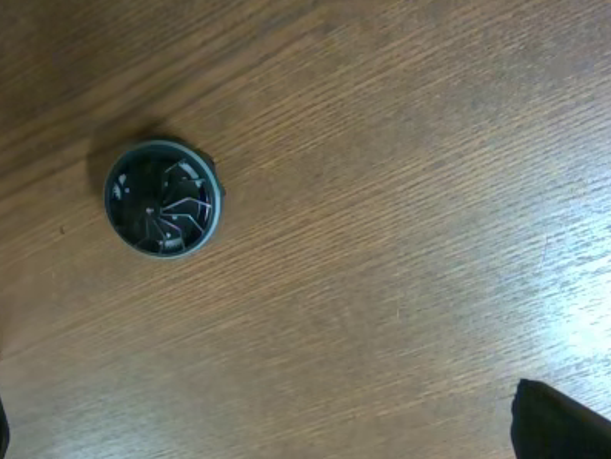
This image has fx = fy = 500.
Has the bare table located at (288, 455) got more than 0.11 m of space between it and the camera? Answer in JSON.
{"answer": true}
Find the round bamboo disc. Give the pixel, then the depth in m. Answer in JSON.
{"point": null, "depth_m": null}
